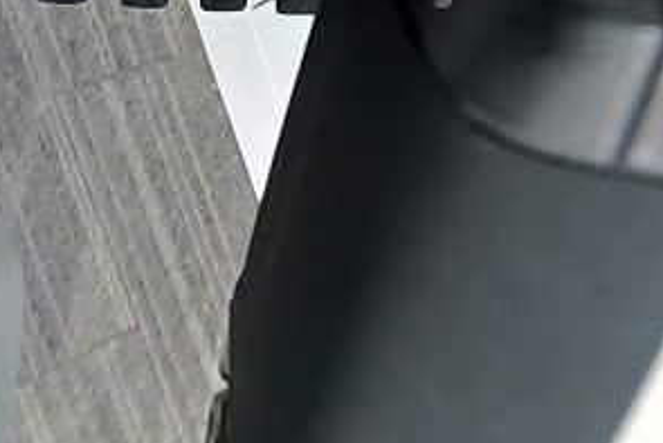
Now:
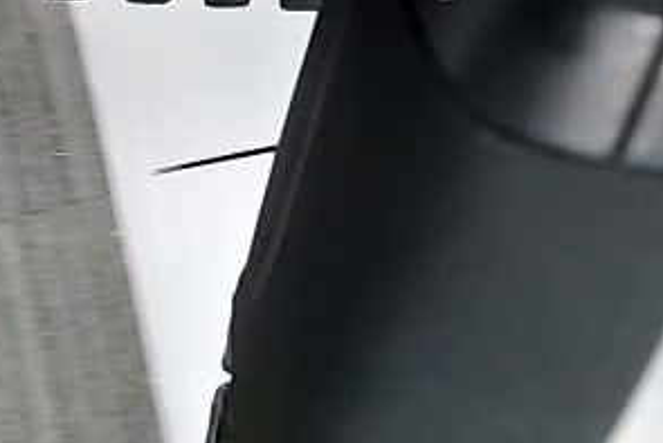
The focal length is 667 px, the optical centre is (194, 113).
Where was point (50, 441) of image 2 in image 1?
[178, 281]
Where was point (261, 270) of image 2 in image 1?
on the gripper
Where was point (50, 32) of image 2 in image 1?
out of view
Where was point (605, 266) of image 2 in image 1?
on the gripper
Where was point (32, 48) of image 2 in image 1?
out of view
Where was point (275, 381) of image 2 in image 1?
on the gripper
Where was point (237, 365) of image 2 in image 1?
on the gripper
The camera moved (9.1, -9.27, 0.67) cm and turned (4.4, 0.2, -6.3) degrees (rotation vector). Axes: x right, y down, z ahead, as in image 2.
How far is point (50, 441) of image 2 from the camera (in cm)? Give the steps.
Match in image 1: (178, 281)
Lens distortion: small
Without the rotation = (178, 281) rotated by (-4.4, -0.2, 6.3) degrees = (154, 334)
Disparity in y = 334 − 441 = -107 px
Pixels from centre = 334 − 113 = 221 px
Depth = (focal length × move down − pixels from centre × move ahead) ÷ disparity = (667 × (-9.27) − 221 × 0.67) ÷ (-107) = (-6183.09 − 148.07) ÷ (-107) = -6331.16 ÷ (-107) = 59.2 cm
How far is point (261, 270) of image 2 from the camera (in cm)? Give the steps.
Match in image 1: it moves with the camera, so can't triangulate
Depth ≈ 6.6 cm
